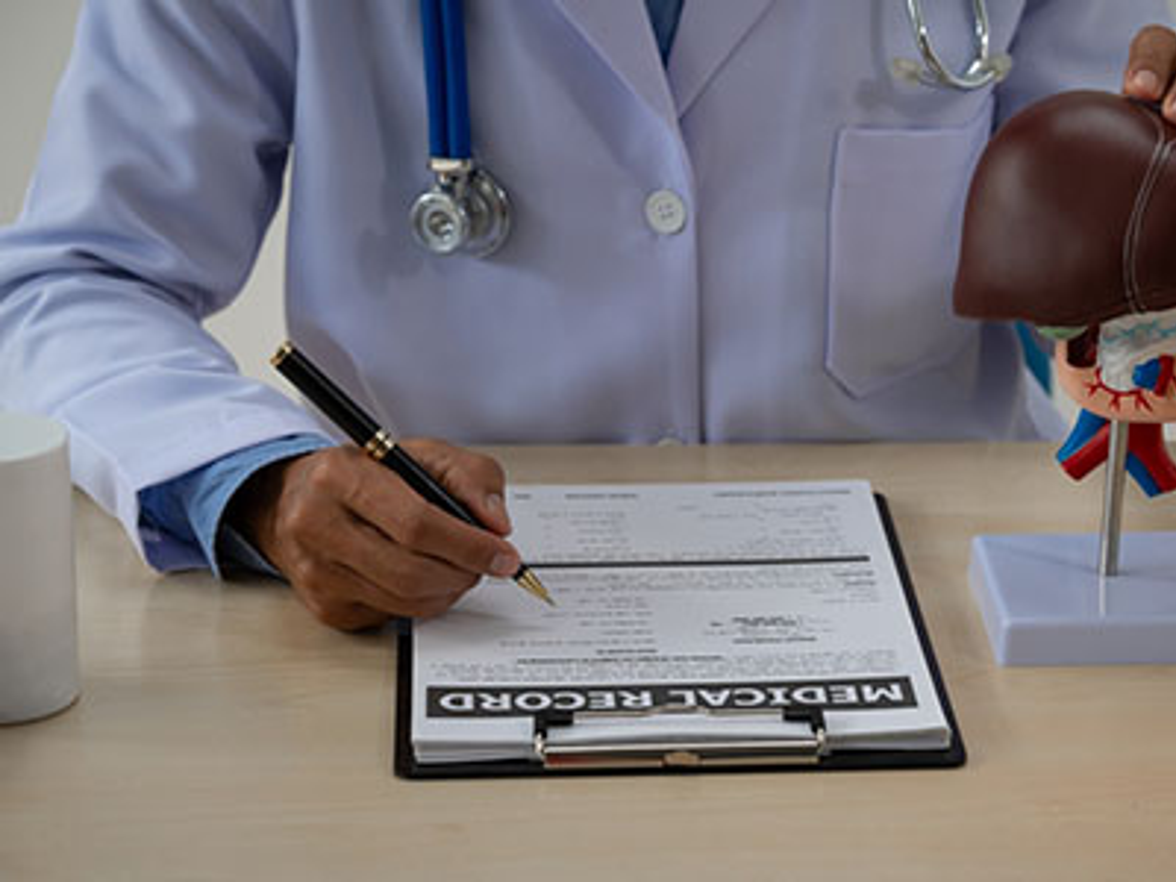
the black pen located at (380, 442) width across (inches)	0.5
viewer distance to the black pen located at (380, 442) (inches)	45.1
